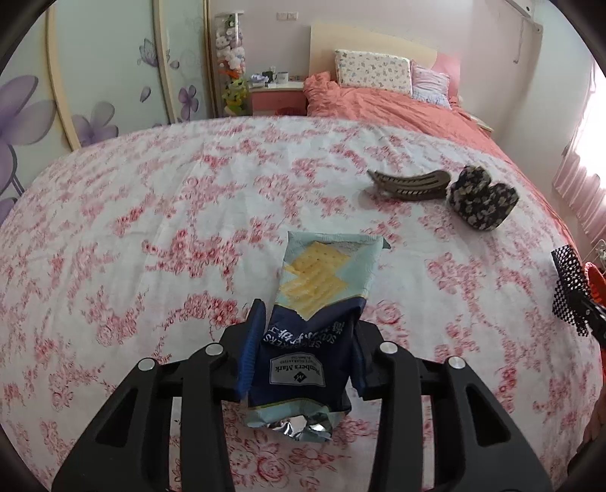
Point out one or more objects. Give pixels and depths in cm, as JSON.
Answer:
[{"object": "dark floral fabric scrunchie", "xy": [481, 199], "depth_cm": 16.8}, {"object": "floral sheet", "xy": [152, 227], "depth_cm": 17.3}, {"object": "cracker wrapper", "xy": [322, 288], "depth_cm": 10.0}]

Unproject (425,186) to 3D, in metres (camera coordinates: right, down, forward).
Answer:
(0.127, -0.063, 0.211)

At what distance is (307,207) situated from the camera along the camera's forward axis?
0.637ft

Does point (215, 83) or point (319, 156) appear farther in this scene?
point (215, 83)

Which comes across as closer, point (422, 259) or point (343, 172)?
point (422, 259)

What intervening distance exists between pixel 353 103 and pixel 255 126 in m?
1.166

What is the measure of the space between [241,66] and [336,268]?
2.100 metres

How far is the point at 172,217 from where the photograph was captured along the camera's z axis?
18.1 cm

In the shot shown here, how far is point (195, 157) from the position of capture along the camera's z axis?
0.247 m

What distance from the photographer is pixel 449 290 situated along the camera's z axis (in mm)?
147

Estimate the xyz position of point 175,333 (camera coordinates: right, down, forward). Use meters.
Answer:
(-0.077, 0.052, 0.120)

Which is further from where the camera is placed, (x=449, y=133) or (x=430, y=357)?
(x=449, y=133)

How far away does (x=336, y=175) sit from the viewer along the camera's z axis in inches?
8.91

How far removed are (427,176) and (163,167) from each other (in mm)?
304

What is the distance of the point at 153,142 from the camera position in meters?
0.287

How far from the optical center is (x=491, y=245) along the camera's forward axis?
0.179 meters

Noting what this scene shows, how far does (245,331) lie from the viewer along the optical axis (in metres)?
0.087

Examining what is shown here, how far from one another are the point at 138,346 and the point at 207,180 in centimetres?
16.7
